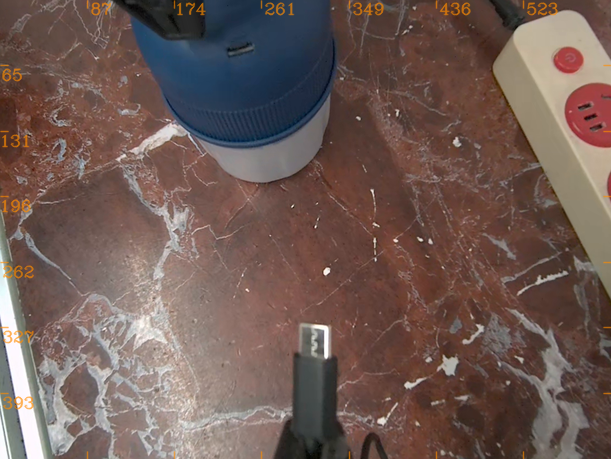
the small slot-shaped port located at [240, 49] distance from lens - 5 inches
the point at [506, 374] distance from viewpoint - 8 inches
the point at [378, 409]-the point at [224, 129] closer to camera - the point at [224, 129]
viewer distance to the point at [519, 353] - 8 inches
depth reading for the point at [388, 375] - 8 inches
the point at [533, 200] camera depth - 9 inches
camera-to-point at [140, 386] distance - 8 inches
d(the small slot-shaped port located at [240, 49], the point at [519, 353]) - 8 inches
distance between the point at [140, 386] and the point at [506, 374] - 8 inches
